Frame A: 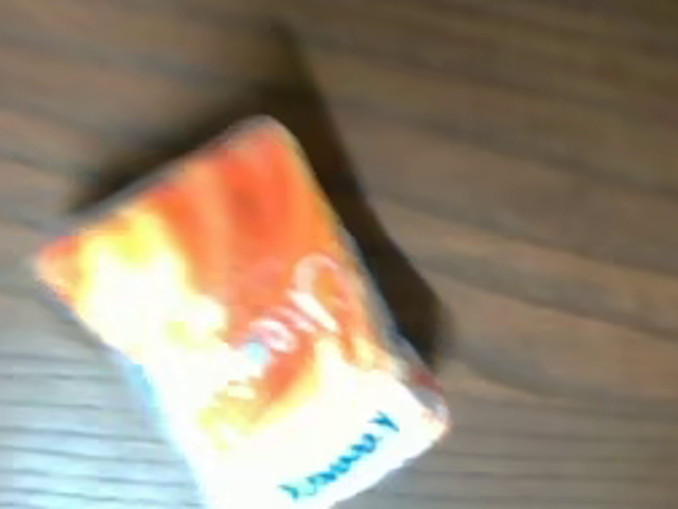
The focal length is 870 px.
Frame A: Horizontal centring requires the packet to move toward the right.
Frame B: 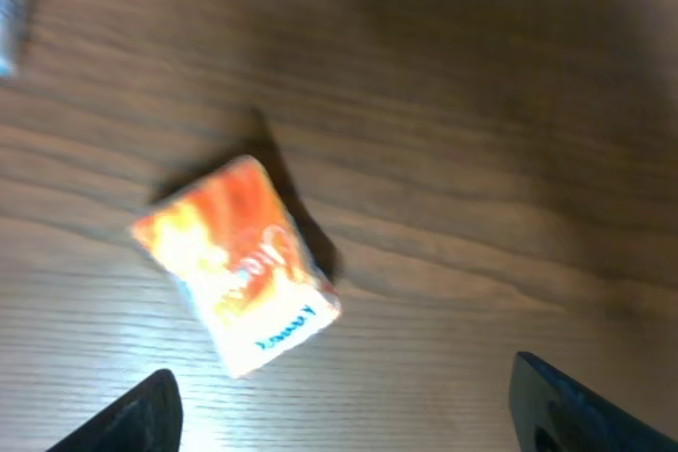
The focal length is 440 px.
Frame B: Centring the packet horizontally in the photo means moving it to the right.
